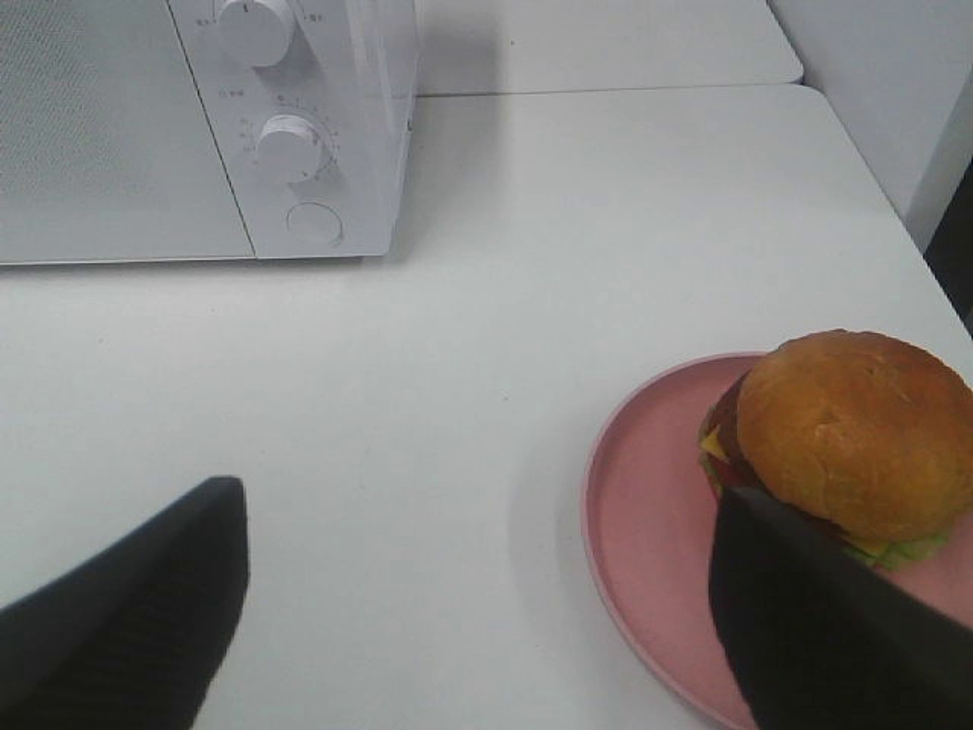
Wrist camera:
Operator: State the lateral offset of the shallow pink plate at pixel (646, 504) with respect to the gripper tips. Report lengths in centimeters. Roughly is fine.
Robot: Right: 9 centimeters
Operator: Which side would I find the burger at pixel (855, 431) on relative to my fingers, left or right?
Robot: Right
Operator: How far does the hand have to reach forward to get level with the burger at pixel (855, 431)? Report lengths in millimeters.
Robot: About 170 millimeters
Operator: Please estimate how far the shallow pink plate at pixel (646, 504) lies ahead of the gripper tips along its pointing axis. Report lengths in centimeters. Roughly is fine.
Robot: About 23 centimeters
